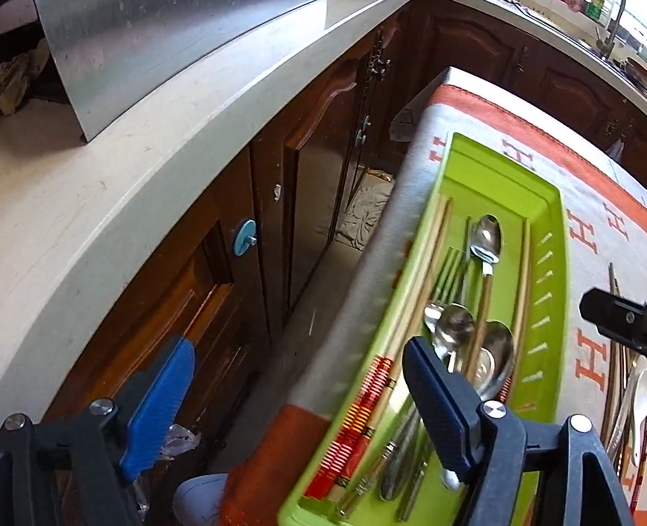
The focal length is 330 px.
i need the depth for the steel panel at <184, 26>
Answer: Approx. 150 millimeters
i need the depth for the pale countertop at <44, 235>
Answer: Approx. 100 millimeters
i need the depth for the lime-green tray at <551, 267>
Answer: Approx. 207 millimeters
